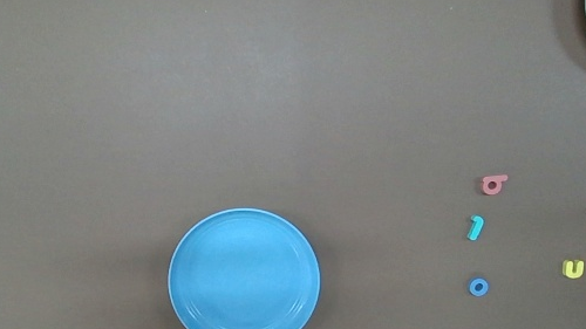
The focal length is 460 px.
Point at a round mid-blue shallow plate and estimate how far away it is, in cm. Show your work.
Pixel: (244, 279)
Opposite edges: (169, 280), (319, 280)
Apparent size = 319 - 169 = 150 px
Physical size: about 19.6 cm
Depth = focal length * physical size / apparent size = 460 * 19.6 / 150 = 60.1 cm
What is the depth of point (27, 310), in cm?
62.7
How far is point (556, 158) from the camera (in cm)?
58.7
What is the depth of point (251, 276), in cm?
61.2
